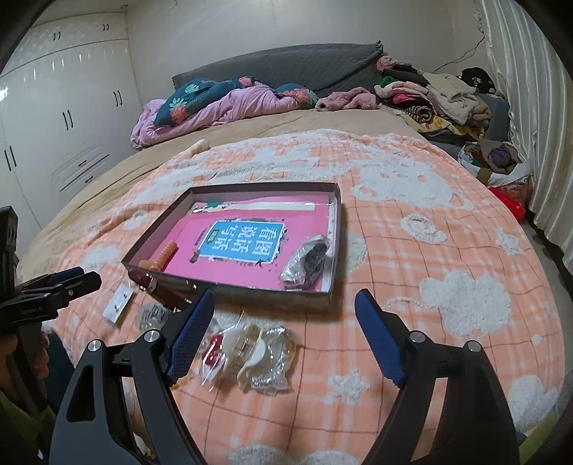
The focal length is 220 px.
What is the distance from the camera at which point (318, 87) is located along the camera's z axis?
163.6cm

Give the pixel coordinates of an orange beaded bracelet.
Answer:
[165,256]

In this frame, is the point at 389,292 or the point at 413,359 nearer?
the point at 413,359

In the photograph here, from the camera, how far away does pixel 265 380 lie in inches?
6.59

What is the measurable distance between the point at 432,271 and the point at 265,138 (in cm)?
74.3

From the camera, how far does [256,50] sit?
64.23 inches

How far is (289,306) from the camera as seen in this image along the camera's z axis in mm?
225

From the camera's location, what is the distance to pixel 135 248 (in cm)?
29.9

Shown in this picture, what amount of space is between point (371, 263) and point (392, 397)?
16.2cm

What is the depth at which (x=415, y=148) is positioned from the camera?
56.4 centimetres

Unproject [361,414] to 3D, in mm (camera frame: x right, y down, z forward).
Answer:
(66, 155, 134)

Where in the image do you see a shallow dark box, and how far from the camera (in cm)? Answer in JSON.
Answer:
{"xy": [229, 292], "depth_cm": 22.9}

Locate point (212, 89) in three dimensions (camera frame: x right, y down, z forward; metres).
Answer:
(-0.546, -1.102, 1.328)

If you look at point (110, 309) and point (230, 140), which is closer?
point (110, 309)

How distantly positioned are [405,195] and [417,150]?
31.3 cm

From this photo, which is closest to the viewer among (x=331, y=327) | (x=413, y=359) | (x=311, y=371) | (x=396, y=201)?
(x=413, y=359)

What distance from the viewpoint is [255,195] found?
41.4 cm

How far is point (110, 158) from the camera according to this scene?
1844 millimetres

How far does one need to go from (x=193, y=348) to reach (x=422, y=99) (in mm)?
1775
